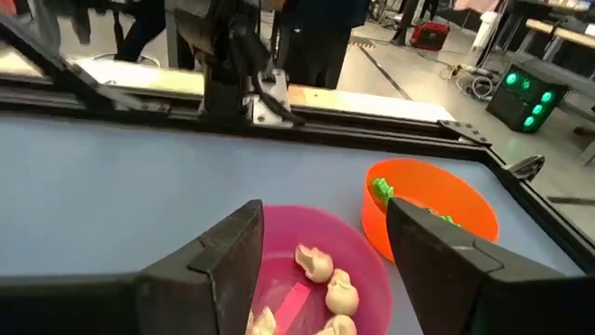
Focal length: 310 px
left or right from the gripper to the orange cup ... Right
remaining gripper advance to the orange cup ... 19.2 centimeters
